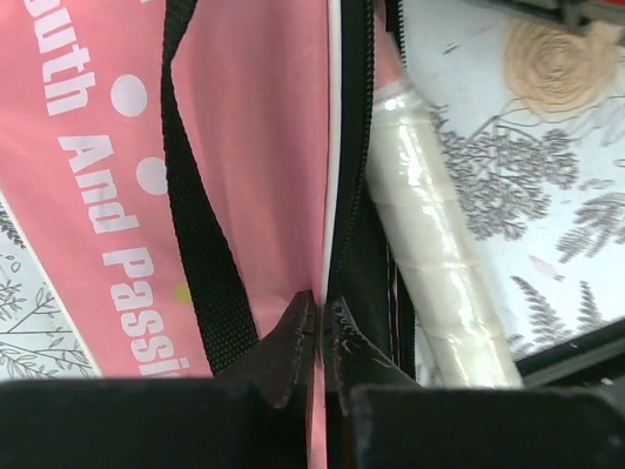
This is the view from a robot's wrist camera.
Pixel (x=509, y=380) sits 0.156 m from the camera.
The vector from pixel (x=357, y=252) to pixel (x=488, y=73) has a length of 0.078 m.
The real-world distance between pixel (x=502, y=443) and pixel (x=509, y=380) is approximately 0.142 m.
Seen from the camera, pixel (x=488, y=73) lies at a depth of 0.161 m.
